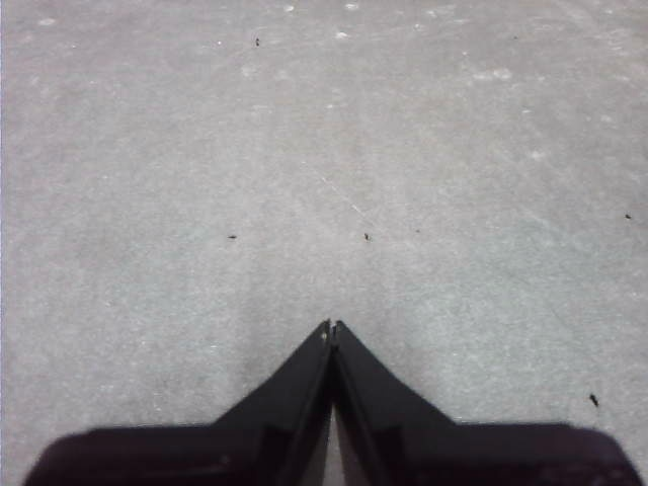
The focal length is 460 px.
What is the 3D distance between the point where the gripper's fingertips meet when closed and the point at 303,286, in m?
0.092

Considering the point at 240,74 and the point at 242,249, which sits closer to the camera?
the point at 242,249

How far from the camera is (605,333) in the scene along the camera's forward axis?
0.672ft

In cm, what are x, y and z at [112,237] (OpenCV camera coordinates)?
(-11.7, -0.3, 24.6)

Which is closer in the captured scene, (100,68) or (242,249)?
(242,249)

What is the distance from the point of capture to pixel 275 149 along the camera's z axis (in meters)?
0.302

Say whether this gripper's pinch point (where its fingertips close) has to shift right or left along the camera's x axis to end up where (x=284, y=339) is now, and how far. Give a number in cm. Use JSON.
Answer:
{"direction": "left", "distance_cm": 2.1}

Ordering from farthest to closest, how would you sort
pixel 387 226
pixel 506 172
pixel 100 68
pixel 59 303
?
1. pixel 100 68
2. pixel 506 172
3. pixel 387 226
4. pixel 59 303

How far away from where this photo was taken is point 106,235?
247 millimetres

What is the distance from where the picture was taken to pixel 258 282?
0.225 m

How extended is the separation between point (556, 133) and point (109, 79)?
0.336m

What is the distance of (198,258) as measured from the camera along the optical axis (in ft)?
0.774

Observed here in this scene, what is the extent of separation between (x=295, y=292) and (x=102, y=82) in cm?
26.2

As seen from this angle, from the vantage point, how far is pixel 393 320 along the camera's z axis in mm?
209

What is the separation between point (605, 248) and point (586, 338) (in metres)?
0.062

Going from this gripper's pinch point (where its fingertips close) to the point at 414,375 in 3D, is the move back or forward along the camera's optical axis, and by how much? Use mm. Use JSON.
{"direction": "forward", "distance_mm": 58}

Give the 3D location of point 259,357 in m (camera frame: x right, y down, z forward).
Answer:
(-0.031, 0.049, 0.197)

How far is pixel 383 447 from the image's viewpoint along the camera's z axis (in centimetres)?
6.7

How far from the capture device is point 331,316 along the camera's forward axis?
211mm

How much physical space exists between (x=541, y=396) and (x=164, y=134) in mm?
271

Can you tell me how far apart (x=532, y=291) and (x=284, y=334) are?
4.71 inches

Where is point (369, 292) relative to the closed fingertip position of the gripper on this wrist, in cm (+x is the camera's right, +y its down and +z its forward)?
(1.8, -0.4, 8.8)

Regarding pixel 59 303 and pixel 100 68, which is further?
pixel 100 68

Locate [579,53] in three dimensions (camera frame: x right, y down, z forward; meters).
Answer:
(0.213, -0.164, 0.397)

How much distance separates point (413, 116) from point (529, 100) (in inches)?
3.55

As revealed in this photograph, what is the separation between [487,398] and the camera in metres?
0.184

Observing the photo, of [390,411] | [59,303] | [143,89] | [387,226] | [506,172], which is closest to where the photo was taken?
[390,411]
